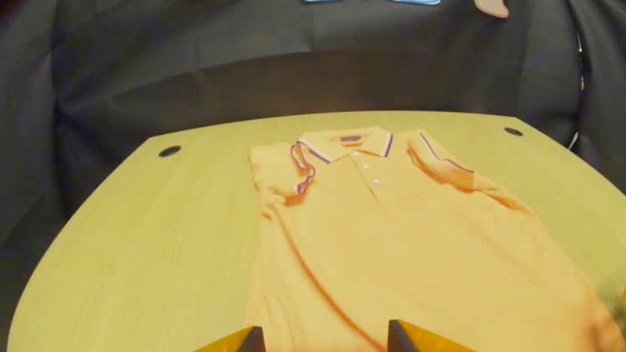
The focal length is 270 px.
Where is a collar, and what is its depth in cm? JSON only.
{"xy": [333, 143], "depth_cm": 47.0}
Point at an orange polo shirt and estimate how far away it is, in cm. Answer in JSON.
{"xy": [400, 238], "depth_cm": 27.8}
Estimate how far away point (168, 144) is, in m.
0.593
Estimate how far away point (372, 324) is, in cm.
19.7
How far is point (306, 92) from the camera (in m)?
0.636
